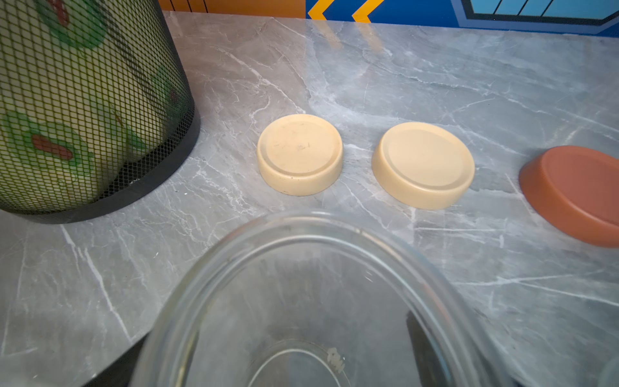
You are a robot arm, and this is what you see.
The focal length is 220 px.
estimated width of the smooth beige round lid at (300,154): 0.078 m
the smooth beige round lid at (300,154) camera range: 0.200 m
